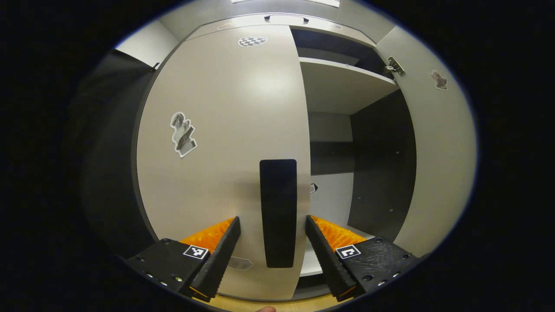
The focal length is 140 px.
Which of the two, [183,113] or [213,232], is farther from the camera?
[183,113]

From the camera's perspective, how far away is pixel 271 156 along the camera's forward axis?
130mm

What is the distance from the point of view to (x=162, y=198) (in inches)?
4.92

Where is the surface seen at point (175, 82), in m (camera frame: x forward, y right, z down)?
(0.127, -0.142, -0.121)

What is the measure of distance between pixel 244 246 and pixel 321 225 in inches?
3.60

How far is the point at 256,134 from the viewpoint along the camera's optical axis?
13.0cm

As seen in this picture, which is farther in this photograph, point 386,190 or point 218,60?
point 386,190

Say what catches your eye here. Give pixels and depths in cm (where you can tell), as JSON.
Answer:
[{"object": "shelf", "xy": [342, 84], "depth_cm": 22.5}, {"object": "tall black handle", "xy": [278, 208]}]

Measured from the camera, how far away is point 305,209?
0.422 ft

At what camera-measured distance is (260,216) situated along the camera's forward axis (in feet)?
0.420

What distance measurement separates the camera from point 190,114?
0.128 m

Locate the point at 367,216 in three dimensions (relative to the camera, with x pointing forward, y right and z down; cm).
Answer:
(33.1, 28.4, 20.6)

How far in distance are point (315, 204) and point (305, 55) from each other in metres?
0.529

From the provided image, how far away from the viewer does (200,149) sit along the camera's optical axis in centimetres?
12.8

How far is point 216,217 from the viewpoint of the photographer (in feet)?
0.417

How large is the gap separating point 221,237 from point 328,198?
42.2cm

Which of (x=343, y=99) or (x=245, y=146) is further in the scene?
(x=343, y=99)

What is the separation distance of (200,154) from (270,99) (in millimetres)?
97
